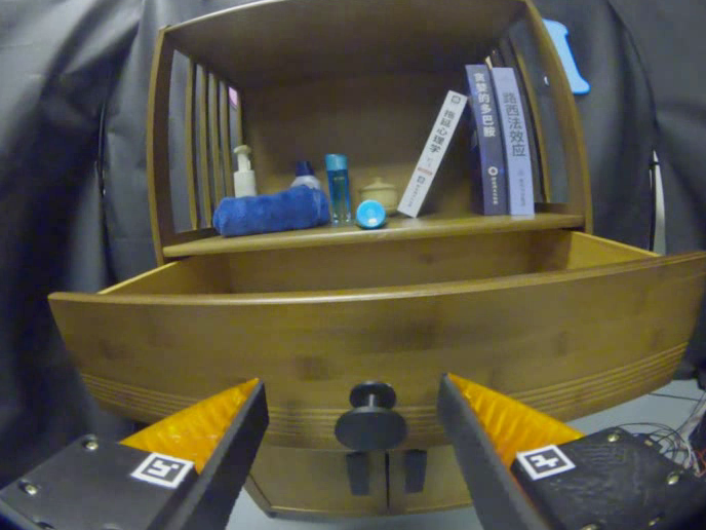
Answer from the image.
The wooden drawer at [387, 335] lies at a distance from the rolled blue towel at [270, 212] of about 35.2 cm.
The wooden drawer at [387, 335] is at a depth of 16.3 cm.
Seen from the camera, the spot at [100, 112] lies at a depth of 60.3 cm.
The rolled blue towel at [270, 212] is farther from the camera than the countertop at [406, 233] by 10.4 cm.
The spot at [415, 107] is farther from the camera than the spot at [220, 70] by 14.5 cm.
